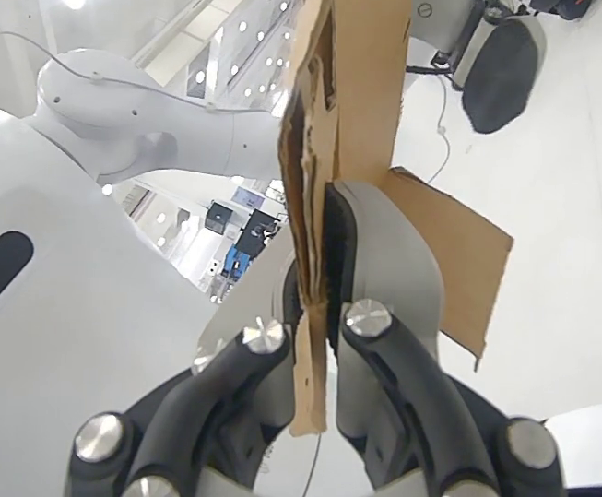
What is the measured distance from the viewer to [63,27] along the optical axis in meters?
4.733

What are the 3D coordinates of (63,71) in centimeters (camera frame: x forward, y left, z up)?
(42.4, 23.3, 17.6)

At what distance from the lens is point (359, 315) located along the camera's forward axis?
0.090 m

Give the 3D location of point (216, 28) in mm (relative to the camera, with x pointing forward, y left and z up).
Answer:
(5954, 1111, 3091)

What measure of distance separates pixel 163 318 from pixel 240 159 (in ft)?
0.828

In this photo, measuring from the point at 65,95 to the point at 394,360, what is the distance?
1.464 feet

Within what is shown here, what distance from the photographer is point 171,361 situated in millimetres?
338

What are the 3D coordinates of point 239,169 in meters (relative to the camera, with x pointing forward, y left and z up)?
(0.545, 0.068, 0.099)

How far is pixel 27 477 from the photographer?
276mm

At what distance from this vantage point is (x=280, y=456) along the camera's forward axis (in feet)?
1.132

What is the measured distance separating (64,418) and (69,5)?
18.667 ft

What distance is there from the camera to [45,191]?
30.6cm

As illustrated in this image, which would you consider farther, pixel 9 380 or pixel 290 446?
pixel 290 446

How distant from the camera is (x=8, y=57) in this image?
447.5 centimetres

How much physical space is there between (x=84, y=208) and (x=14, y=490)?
0.187 metres

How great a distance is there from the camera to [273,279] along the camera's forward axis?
108 millimetres

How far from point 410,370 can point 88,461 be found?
5.6cm

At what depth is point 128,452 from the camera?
7.4cm

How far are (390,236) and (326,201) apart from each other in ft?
0.064
